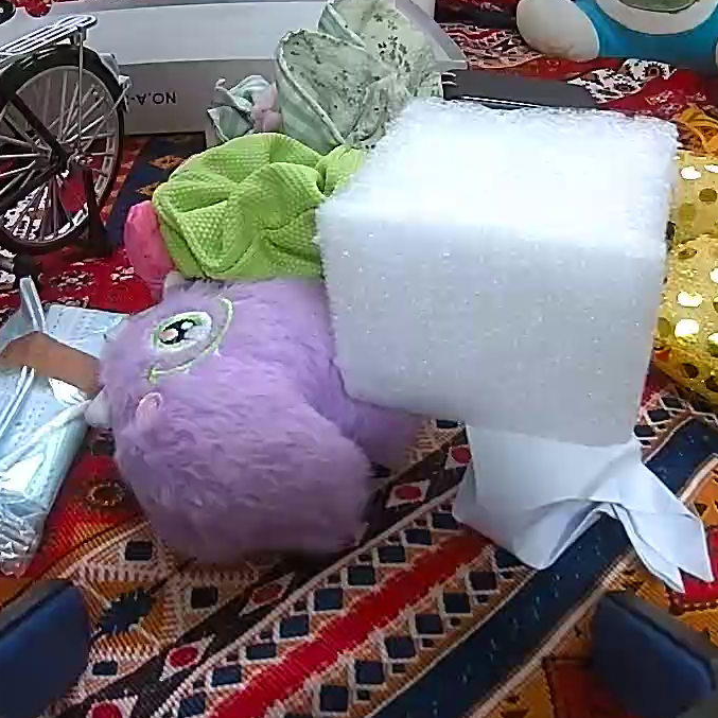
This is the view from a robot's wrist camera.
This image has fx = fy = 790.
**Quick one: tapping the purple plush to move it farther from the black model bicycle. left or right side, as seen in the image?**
Left.

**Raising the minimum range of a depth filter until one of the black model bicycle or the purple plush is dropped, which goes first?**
The purple plush.

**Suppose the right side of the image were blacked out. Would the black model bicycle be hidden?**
No.

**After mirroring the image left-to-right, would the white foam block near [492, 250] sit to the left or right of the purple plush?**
Left.

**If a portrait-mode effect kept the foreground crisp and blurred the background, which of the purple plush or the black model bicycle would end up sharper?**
The purple plush.

